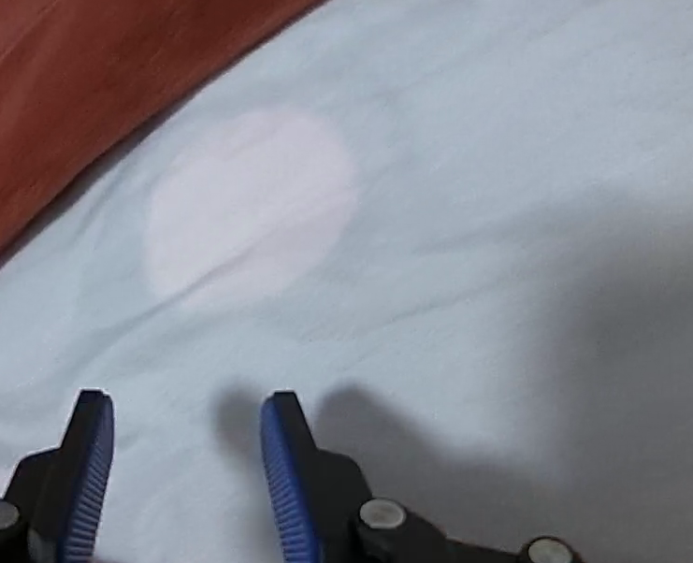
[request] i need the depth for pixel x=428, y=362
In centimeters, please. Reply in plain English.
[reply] From the viewpoint of this photo, pixel x=428, y=362 is 13.9 centimeters away.
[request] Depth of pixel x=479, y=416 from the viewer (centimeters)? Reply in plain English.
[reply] Measured from the camera, pixel x=479, y=416 is 13.0 centimeters away.
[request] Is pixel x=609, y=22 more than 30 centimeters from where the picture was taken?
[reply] No
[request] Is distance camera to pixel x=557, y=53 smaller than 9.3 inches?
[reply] Yes
